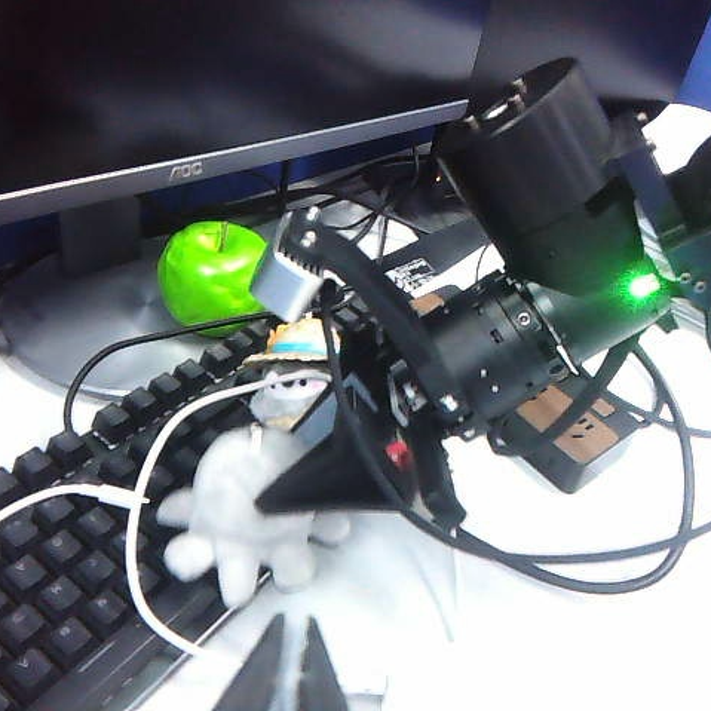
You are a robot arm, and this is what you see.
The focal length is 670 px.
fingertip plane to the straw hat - 0.258 m.
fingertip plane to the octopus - 0.175 m.
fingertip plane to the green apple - 0.364 m.
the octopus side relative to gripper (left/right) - Left.
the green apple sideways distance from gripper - Left by 0.095 m.
